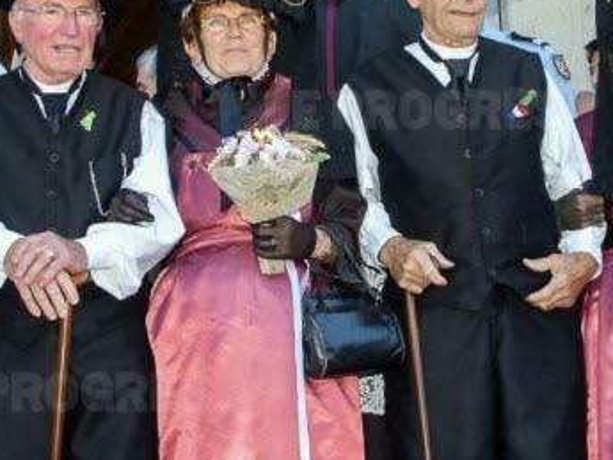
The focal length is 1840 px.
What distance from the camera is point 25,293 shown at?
13.8 ft

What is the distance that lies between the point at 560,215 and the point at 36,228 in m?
1.25

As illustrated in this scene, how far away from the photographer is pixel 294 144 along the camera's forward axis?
427 centimetres

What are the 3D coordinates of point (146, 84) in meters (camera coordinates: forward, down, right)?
(5.49, -0.43, -0.47)

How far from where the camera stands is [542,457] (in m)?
4.23

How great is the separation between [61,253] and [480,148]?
3.48ft

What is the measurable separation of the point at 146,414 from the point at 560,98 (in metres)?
1.32

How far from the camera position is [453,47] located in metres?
4.69

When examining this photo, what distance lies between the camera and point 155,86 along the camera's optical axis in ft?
16.7

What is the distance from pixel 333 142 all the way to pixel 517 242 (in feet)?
1.72

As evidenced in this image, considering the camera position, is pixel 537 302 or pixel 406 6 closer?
pixel 537 302

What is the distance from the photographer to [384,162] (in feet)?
15.0

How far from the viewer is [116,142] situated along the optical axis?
4.52 metres

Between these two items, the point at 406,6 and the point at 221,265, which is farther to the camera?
the point at 406,6

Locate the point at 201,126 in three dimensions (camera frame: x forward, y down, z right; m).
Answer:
(4.60, -0.25, -0.26)

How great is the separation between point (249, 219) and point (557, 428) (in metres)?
0.86

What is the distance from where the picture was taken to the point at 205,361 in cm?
433

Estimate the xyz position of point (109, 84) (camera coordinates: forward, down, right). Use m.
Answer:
(4.65, -0.36, -0.49)

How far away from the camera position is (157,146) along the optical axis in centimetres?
453

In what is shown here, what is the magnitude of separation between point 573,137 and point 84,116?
1.21m
